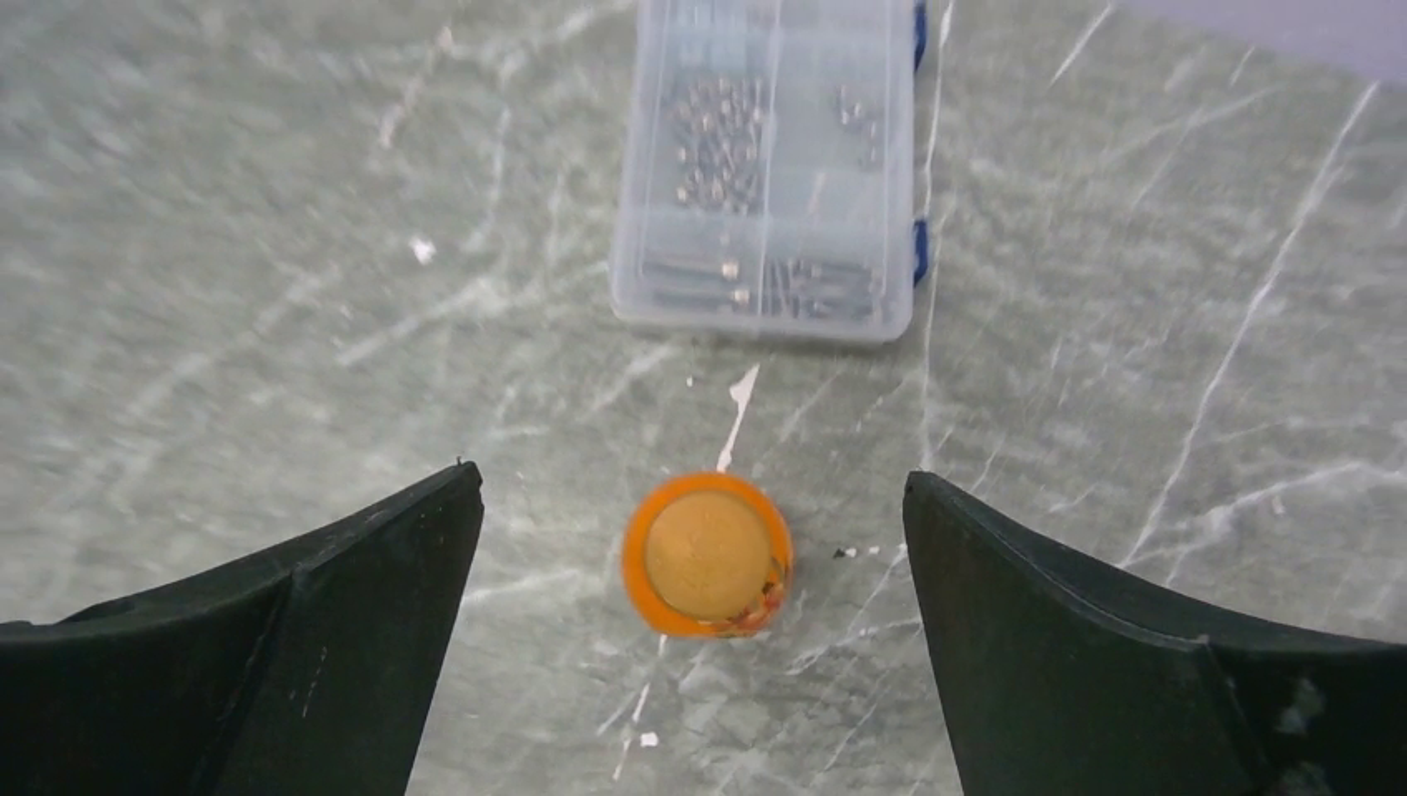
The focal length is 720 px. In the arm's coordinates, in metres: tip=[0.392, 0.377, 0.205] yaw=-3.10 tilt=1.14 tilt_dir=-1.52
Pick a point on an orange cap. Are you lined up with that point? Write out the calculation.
Orange cap: at (705, 563)
Going straight down, the gripper lands at: (704, 519)
Offset right in the picture ≈ 0.000 m
Offset up in the picture ≈ -0.013 m
Picture right, in the arm's axes = (cos(yaw), sin(yaw)) = (cos(-3.10), sin(-3.10)) = (-0.999, -0.042)
Picture up, in the arm's axes = (-sin(yaw), cos(yaw)) = (0.042, -0.999)
Move = offset right × picture right + offset up × picture up = 0.000 × (-0.999, -0.042) + (-0.013) × (0.042, -0.999) = (-0.001, 0.013) m
Goal = tip + move = (0.392, 0.377) + (-0.001, 0.013) = (0.391, 0.390) m
Length of the move = √((-0.001)² + 0.013²) = 0.013 m
Lined up (within 0.02 m)? 0.013 < 0.02, so yes
